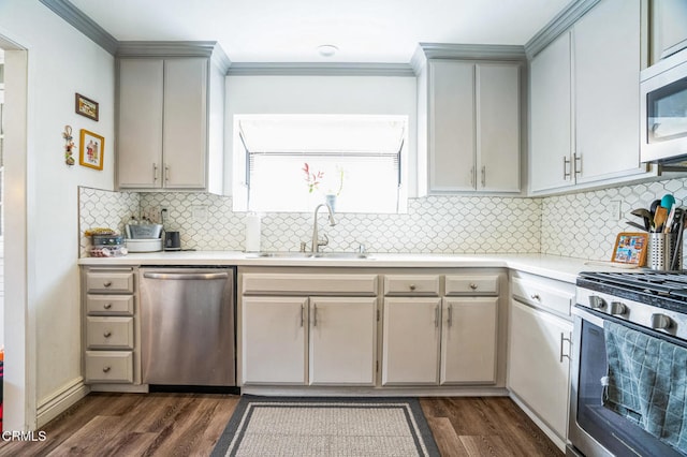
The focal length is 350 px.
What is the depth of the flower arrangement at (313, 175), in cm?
322.1
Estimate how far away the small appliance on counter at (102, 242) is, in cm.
246.1
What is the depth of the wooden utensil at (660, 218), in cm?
182.4
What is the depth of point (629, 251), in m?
2.053
